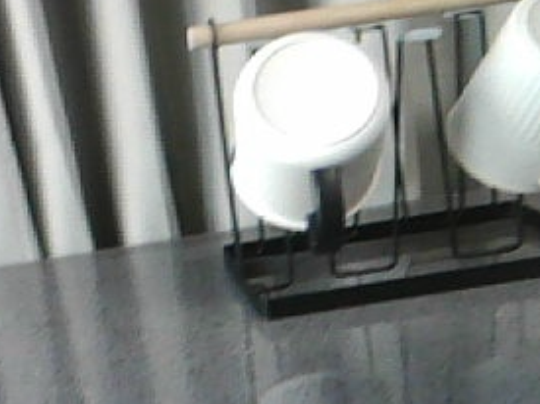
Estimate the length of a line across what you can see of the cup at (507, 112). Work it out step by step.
True span ~ 10.9 cm
Edge pixels: (503, 188), (514, 6)
Span in the image = sqrt((514 - 503)**2 + (188 - 6)**2) = 182 px
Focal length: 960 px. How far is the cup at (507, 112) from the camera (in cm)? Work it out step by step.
Distance = focal length * true span / span in the image = 960 * 10.9 / 182 = 57.5 cm
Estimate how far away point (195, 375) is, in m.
0.538
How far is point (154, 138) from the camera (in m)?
0.784
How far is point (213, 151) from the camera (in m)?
0.794
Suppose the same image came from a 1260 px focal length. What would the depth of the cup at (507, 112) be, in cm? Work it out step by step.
Distance = focal length * true span / span in the image = 1260 * 10.9 / 182 = 75.5 cm
